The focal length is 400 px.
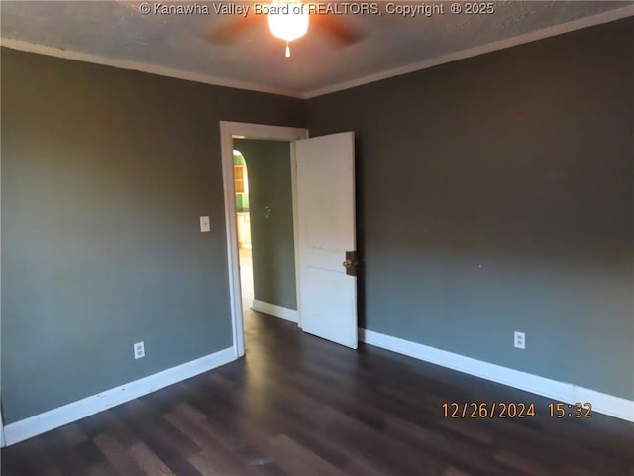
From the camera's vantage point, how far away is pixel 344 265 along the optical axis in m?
3.44

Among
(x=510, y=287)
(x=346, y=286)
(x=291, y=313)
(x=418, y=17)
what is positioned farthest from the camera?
(x=291, y=313)

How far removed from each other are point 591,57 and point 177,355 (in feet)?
11.0

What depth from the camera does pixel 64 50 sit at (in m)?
2.36

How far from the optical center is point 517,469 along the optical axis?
199 centimetres

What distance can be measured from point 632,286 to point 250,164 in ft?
11.6

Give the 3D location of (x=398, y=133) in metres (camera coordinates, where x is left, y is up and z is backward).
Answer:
(-0.65, 0.84, -3.19)

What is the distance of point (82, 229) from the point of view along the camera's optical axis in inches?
98.5

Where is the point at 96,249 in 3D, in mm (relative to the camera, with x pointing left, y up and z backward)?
(1418, -73, -2566)

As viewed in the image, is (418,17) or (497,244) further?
(497,244)

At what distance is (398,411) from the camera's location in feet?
8.31

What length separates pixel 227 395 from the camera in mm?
2805

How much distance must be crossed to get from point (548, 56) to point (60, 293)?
3292 millimetres

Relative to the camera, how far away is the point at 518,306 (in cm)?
269

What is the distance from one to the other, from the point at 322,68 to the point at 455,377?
8.16ft

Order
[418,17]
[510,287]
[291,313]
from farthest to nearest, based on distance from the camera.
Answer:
[291,313]
[510,287]
[418,17]

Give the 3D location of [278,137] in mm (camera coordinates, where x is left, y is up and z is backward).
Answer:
(346, 912, -3615)

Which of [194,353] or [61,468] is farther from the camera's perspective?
[194,353]

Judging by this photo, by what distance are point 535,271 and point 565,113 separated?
982 mm

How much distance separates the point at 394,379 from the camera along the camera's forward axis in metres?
2.94

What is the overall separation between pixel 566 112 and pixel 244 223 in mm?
7503

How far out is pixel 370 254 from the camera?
352cm

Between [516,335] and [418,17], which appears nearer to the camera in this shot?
[418,17]
